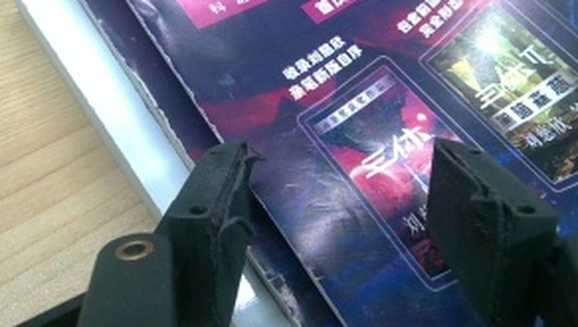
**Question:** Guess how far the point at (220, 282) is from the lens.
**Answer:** approx. 71 mm

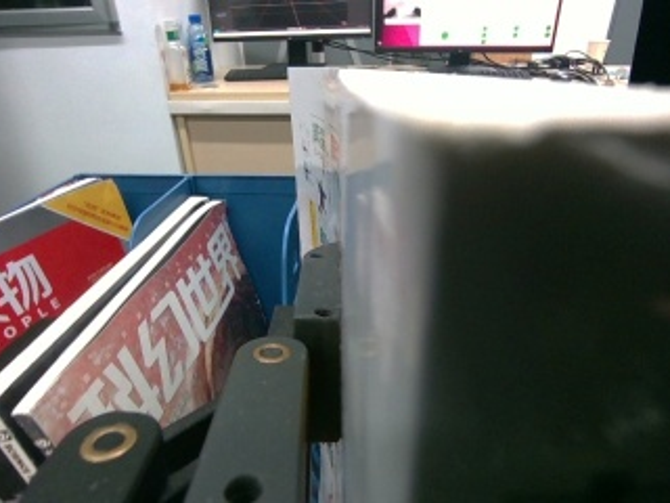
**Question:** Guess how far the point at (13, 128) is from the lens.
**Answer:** approx. 1505 mm

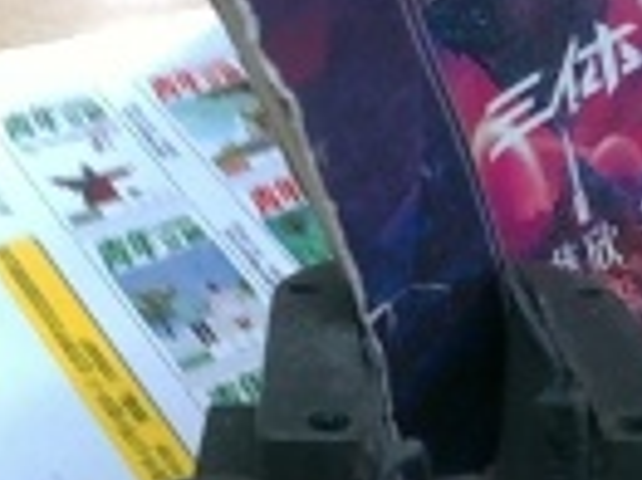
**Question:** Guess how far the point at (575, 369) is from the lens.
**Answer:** approx. 82 mm

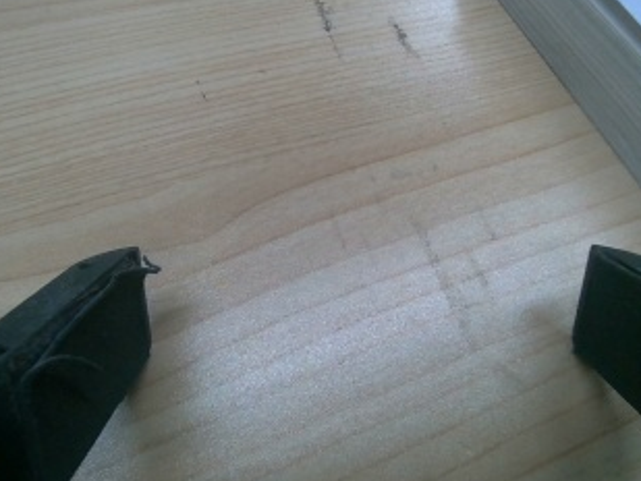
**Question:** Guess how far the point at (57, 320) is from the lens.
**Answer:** approx. 63 mm

